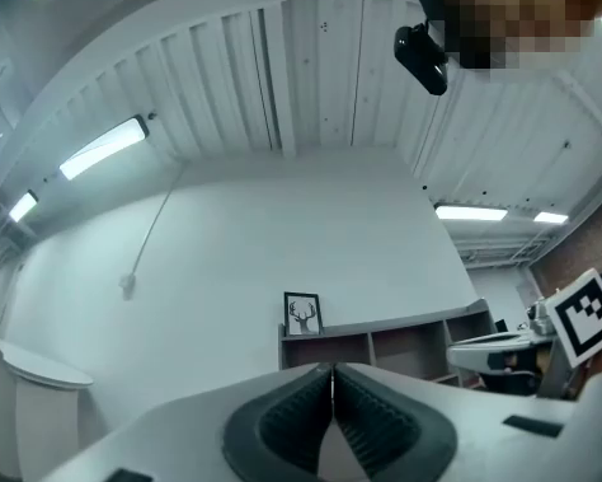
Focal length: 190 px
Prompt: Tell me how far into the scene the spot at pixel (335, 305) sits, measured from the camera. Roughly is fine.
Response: 79 centimeters

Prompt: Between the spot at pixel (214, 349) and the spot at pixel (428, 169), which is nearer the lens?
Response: the spot at pixel (214, 349)

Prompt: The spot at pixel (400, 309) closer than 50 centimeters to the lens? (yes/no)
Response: no

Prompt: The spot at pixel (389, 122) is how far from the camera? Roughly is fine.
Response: 145 centimeters

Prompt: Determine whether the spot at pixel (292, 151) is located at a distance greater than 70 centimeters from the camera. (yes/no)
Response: yes

